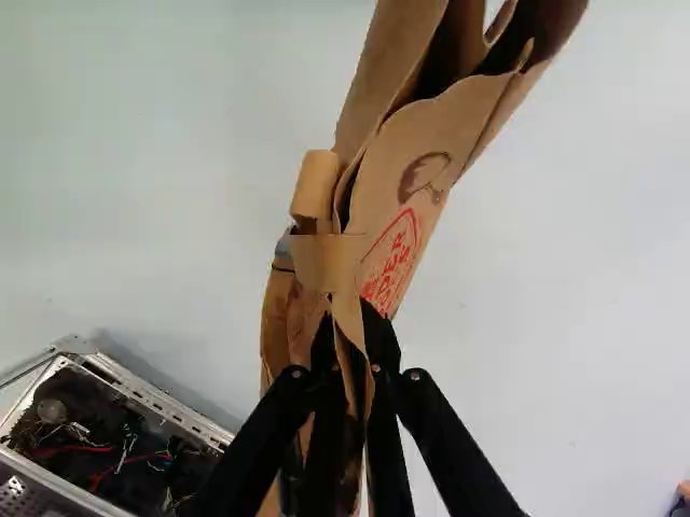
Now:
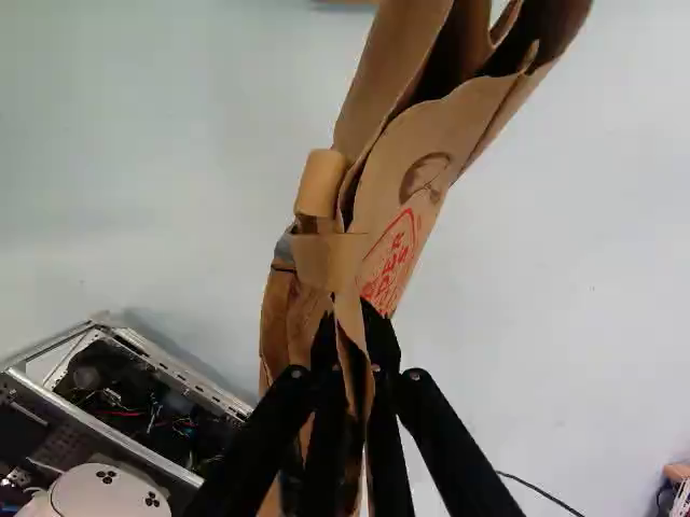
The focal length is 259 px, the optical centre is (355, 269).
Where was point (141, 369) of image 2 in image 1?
[112, 400]
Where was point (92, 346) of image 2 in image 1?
[57, 375]
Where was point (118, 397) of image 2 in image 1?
[86, 432]
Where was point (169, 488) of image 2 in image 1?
out of view
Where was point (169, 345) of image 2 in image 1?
[147, 369]
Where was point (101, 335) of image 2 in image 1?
[68, 362]
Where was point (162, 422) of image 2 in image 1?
[135, 457]
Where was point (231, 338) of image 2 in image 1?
[213, 362]
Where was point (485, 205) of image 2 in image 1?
[497, 213]
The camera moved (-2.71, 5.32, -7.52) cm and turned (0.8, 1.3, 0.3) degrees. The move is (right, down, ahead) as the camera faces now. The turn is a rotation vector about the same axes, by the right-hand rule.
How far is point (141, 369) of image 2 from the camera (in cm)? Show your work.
Match in image 1: (112, 400)
Lens distortion: too large to triangulate
Depth ≈ 59.0 cm
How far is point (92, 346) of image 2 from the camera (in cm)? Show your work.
Match in image 1: (57, 375)
Lens distortion: too large to triangulate
Depth ≈ 55.7 cm
